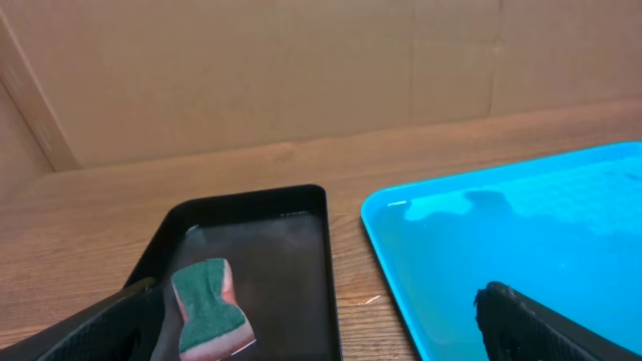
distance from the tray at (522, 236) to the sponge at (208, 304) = 30.7cm
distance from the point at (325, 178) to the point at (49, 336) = 42.7cm
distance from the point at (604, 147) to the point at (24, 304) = 70.8cm
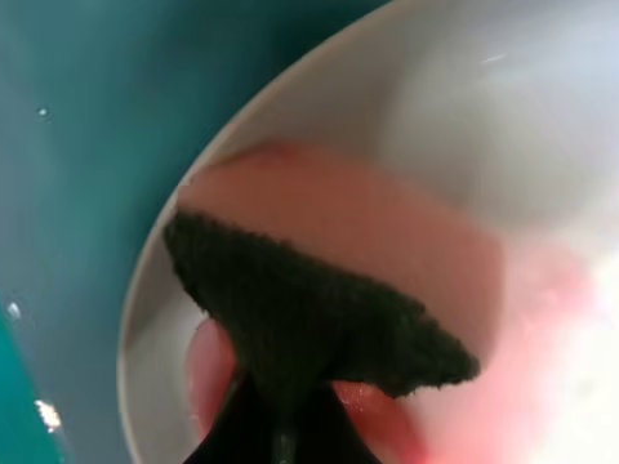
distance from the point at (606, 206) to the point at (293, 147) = 6.3cm
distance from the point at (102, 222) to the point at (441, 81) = 7.9cm
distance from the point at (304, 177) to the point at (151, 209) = 3.6cm
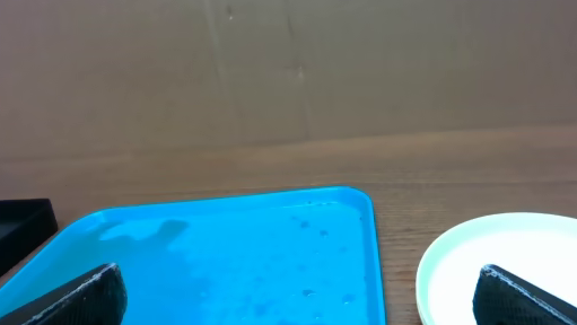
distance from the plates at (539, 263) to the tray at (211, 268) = 30.9cm
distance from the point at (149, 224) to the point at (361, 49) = 40.8cm
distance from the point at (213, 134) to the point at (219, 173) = 13.2cm
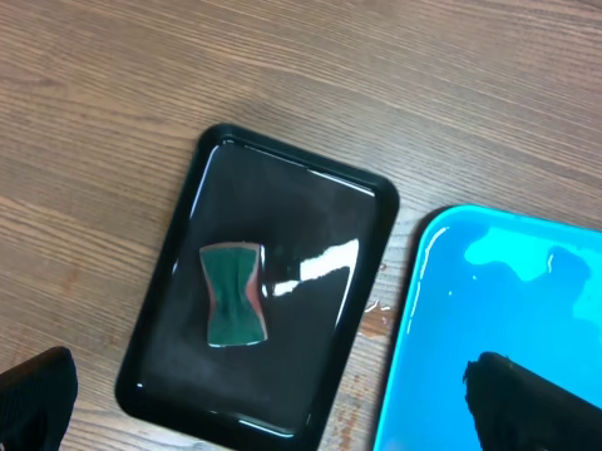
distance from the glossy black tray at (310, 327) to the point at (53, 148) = 30.5cm
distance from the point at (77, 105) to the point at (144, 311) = 21.1cm
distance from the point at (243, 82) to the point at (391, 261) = 22.8cm
